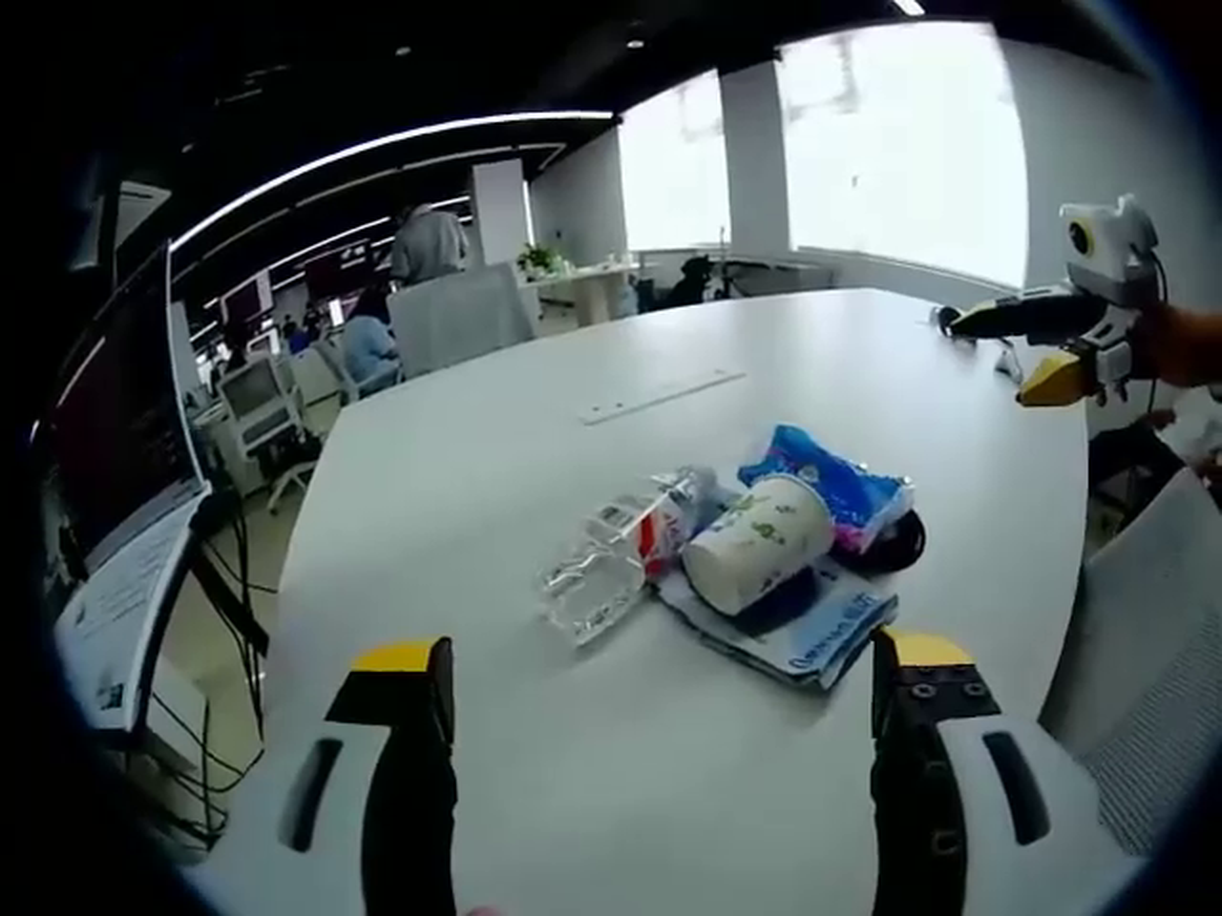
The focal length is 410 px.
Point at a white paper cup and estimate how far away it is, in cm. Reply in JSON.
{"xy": [778, 525], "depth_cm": 23.5}
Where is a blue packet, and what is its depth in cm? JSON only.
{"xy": [863, 500], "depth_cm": 28.4}
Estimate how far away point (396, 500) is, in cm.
42.1
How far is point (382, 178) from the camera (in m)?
3.218
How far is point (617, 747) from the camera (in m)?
0.188
